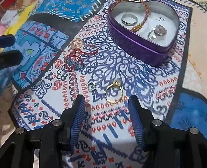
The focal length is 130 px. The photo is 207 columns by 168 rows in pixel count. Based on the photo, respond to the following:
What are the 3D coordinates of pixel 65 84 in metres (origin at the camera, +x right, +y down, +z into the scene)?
(-0.048, 0.001, 0.154)

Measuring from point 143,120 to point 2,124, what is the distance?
0.178m

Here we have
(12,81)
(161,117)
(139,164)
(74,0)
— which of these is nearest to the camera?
(139,164)

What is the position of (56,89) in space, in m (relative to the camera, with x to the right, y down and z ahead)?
(-0.059, 0.008, 0.152)

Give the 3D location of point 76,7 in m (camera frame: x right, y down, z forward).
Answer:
(-0.056, -0.155, 0.223)

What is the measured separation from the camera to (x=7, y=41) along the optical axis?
0.448 feet

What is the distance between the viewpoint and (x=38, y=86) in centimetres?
16.2

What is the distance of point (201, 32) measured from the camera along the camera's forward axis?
0.526 ft

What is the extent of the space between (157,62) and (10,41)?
0.656ft

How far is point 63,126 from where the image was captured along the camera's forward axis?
79 mm

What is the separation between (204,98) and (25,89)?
0.743 ft

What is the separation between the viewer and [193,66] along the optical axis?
0.429 ft

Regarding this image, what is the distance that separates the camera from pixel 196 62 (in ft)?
0.439

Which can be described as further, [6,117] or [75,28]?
[75,28]

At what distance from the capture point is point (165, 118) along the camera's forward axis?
10.8 centimetres

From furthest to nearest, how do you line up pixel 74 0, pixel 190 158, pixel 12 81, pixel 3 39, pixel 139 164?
pixel 74 0
pixel 12 81
pixel 3 39
pixel 139 164
pixel 190 158

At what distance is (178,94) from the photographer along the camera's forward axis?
0.117 metres

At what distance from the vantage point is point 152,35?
13.1 cm

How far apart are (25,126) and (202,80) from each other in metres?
0.219

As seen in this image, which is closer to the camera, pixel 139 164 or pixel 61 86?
pixel 139 164

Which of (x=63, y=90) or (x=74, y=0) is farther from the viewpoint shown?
(x=74, y=0)

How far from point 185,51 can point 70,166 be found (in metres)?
0.191

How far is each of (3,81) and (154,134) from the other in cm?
24.7
